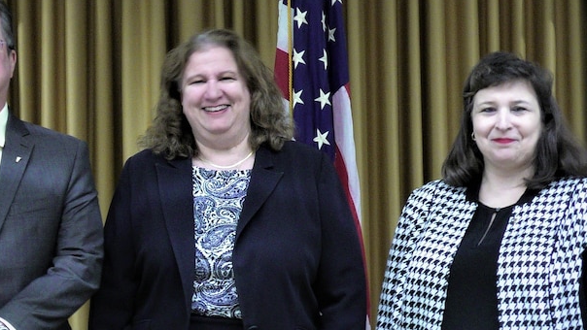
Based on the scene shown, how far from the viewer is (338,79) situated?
290 cm

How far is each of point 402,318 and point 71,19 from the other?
169cm

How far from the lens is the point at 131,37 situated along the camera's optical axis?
3.09 m

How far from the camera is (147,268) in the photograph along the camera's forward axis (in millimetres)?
2058

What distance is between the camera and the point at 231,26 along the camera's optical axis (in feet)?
10.5

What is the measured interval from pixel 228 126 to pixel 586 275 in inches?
35.9

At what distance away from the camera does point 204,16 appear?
3172 millimetres

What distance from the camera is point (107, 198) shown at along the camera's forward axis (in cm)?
316

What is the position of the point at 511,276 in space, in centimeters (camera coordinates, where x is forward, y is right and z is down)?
(197, 50, 25)

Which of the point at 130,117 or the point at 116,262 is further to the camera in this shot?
the point at 130,117

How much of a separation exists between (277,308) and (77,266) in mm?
490

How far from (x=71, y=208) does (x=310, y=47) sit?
1111mm

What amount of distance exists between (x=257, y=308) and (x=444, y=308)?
1.45 ft

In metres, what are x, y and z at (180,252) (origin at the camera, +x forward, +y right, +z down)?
(2.01, -0.27, 0.21)

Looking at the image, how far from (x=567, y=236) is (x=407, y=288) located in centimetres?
40

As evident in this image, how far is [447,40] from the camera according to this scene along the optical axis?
10.6 ft

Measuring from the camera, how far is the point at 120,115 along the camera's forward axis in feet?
10.4

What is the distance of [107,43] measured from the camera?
3097 mm

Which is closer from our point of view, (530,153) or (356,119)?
(530,153)

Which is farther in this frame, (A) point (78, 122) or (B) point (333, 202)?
(A) point (78, 122)

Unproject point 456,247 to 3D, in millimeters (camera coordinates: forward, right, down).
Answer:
(2068, 390, 200)
